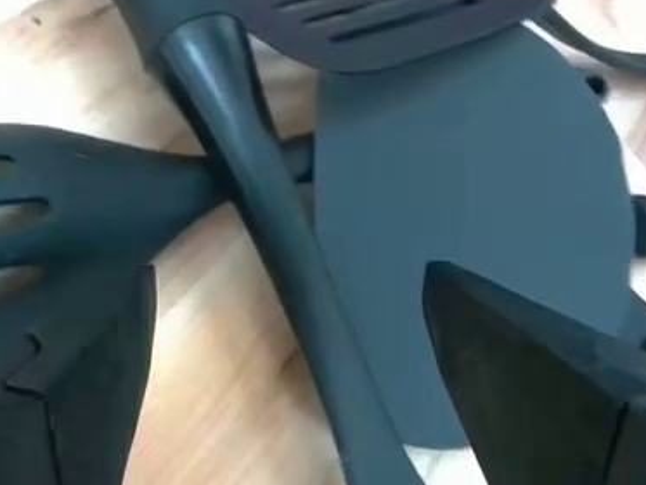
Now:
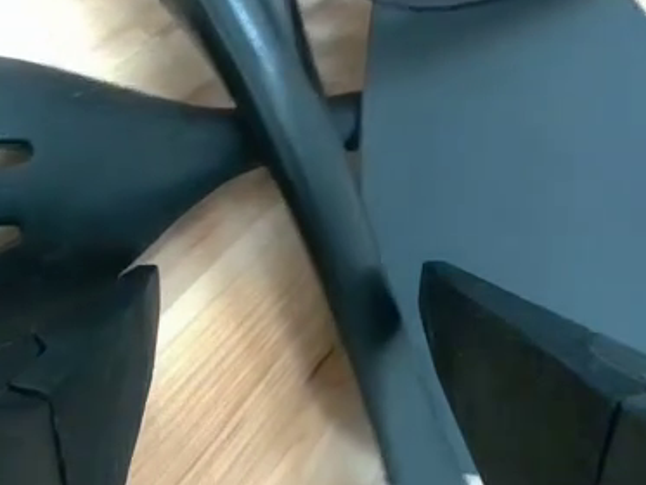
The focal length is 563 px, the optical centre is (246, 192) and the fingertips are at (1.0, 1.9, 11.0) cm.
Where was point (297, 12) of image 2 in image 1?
[254, 74]
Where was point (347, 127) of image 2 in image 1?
[301, 164]
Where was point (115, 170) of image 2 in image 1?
[112, 215]
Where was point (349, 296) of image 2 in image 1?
[303, 305]
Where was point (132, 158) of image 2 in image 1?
[125, 204]
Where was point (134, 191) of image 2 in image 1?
[128, 230]
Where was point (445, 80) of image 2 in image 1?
[382, 124]
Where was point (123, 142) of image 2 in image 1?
[118, 192]
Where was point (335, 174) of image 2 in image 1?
[289, 205]
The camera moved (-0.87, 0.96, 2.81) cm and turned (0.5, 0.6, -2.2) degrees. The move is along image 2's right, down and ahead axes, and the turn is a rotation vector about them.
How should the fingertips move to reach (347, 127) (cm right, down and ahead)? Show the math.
Same point in image 1: (301, 164)
Lens distortion: small
Without the rotation = (301, 164) rotated by (-0.5, -0.6, 2.2) degrees = (296, 171)
Shift in x = 296 - 347 = -51 px
Pixels from centre = 296 - 246 = 50 px
Depth = (focal length · move right - pixels from centre · move ahead) / shift = (563 · (-0.87) - 50 · 2.81) / (-51) = (-489.81 - 140.5) / (-51) = -630.31 / (-51) = 12.4 cm
Right of the camera = (x - centre x) · depth / focal length = (347 - 246) · 12.4 / 563 = 2.2 cm
Down from the camera = (y - centre y) · depth / focal length = (127 - 192) · 12.4 / 563 = -1.4 cm
From the fingertips = (right, down, depth) - fingertips = (2.2, -1.4, 12.4) - (1.0, 1.9, 11.0) = (1.2, -3.3, 1.4) cm
Between the fingers? no
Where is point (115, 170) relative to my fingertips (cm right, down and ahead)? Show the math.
Same point in image 1: (112, 215)
Lens distortion: small
Without the rotation = (112, 215) rotated by (-0.5, -0.6, 2.2) degrees = (105, 215)
Shift in y = 215 - 170 = 45 px
Pixels from centre = 215 - 192 = 23 px
Depth = (focal length · move down - pixels from centre · move ahead) / shift = (563 · 0.96 - 23 · 2.81) / 45 = (540.48 - 64.63) / 45 = 475.85 / 45 = 10.6 cm
Right of the camera = (x - centre x) · depth / focal length = (115 - 246) · 10.6 / 563 = -2.5 cm
Down from the camera = (y - centre y) · depth / focal length = (170 - 192) · 10.6 / 563 = -0.4 cm
From the fingertips = (right, down, depth) - fingertips = (-2.5, -0.4, 10.6) - (1.0, 1.9, 11.0) = (-3.5, -2.3, -0.4) cm
Between the fingers? no
